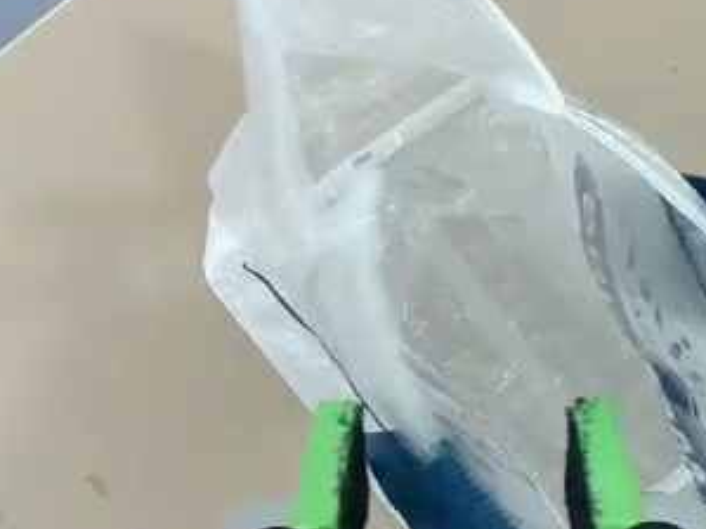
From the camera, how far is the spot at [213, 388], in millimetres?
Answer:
roughly 395 millimetres
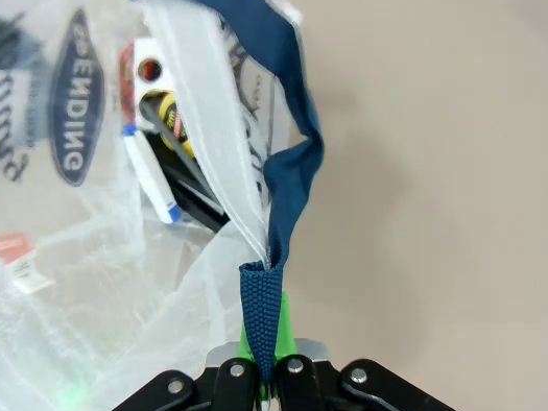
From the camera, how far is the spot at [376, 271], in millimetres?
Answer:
roughly 371 millimetres
